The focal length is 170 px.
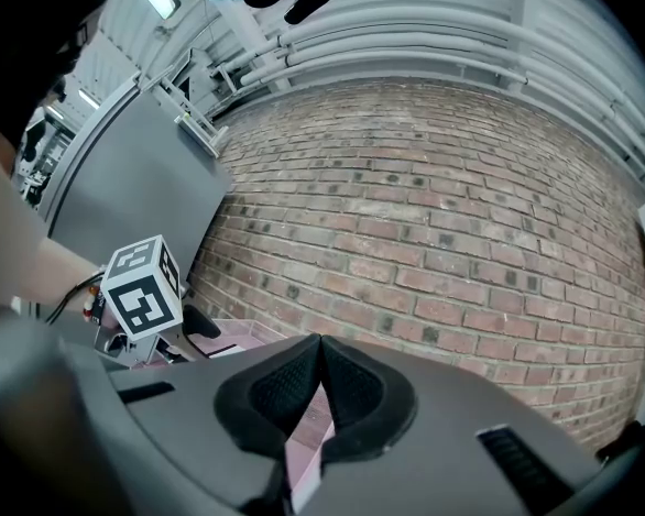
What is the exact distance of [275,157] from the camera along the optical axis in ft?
2.229

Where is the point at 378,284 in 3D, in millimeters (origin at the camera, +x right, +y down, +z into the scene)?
(135, 65, 391)

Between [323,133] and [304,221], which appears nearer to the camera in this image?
[304,221]

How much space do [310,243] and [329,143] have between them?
1.466ft

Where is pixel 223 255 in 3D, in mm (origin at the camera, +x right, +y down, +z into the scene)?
(-382, -7, 589)

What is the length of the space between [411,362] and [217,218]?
0.842 meters

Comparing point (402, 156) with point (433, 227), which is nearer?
point (433, 227)

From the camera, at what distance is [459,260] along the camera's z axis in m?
0.340

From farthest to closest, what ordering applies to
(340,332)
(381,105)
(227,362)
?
(381,105)
(340,332)
(227,362)

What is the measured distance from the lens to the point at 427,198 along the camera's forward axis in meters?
0.408

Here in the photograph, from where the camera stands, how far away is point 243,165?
75.4 cm

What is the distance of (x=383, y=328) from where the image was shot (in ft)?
1.170

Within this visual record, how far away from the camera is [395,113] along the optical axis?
54.9 cm

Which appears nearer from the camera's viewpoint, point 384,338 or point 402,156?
point 384,338

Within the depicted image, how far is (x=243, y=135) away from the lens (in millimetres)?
906

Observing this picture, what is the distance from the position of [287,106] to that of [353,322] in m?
1.316

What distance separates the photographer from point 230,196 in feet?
2.300

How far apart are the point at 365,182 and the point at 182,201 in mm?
620

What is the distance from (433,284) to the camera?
34.8 centimetres

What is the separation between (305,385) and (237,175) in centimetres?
93.3

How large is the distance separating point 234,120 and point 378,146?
144.8 cm

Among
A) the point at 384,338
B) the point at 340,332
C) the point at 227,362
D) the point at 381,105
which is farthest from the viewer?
the point at 381,105

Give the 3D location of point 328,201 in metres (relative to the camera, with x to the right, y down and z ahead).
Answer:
(0.019, -0.177, 0.507)
